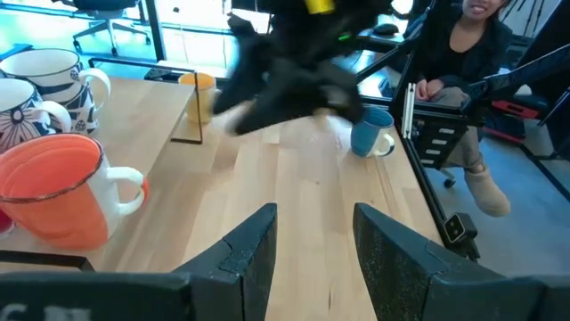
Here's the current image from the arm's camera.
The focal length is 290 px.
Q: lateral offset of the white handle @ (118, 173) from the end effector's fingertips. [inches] Left: 7.0 in.
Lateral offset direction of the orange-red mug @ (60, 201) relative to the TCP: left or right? Left.
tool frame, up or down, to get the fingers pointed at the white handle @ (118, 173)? Down.
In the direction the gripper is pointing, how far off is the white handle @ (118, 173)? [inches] 6.5 in.
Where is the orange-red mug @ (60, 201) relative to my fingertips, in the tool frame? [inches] Left: 7.9 in, down: 2.2 in, forward: 4.5 in.
